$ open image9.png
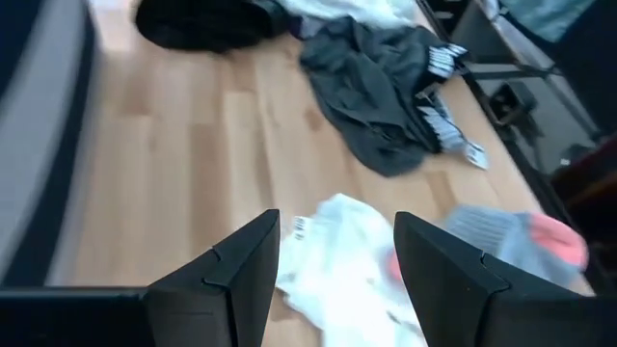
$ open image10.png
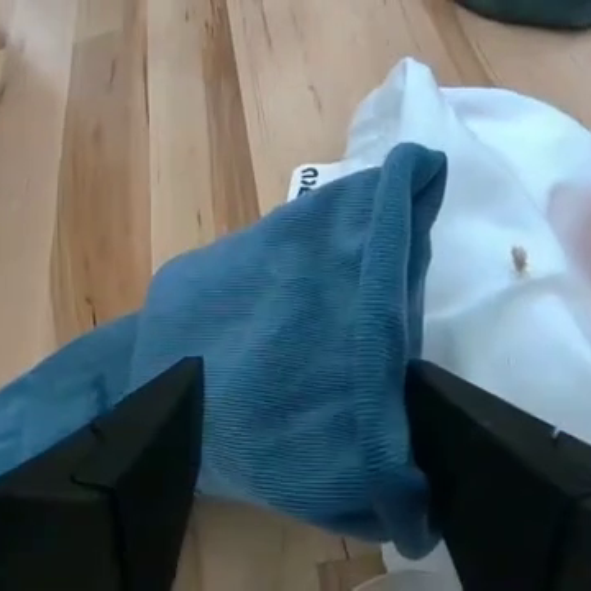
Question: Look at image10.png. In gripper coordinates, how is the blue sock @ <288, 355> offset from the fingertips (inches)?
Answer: left: 0.2, then up: 0.4, then back: 0.2

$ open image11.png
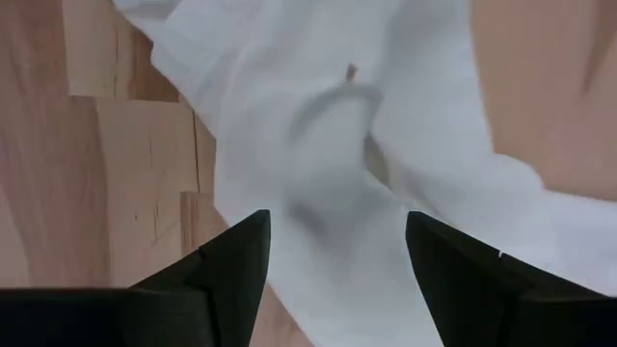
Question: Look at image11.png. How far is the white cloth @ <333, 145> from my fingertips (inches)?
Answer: 1.7

